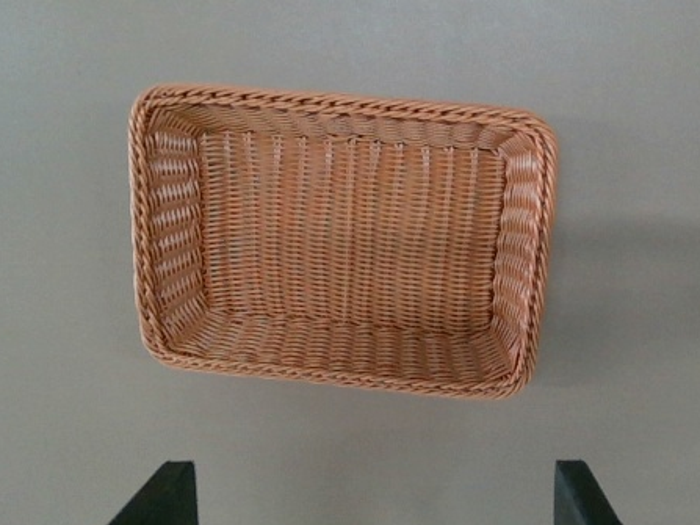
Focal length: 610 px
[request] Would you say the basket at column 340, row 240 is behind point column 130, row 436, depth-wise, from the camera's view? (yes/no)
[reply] No.
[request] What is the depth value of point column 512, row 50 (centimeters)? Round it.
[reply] 49 cm.
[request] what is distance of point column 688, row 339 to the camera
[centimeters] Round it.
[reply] 53 cm.
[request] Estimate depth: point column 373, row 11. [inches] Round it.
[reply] 20 in.
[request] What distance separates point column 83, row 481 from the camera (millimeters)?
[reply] 679 mm.
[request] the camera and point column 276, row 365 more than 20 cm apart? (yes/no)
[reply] Yes.
